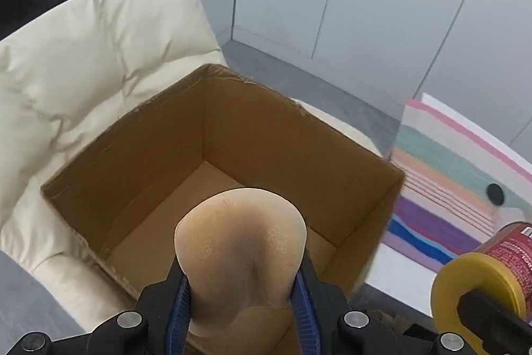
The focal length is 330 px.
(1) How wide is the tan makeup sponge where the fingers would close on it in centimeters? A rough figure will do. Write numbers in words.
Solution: four centimetres
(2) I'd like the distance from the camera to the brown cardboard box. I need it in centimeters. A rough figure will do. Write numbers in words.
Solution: fifty-one centimetres
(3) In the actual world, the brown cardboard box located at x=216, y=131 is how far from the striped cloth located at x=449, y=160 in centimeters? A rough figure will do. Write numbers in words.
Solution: fifty centimetres
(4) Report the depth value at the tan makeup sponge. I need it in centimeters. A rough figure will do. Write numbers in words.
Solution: ten centimetres
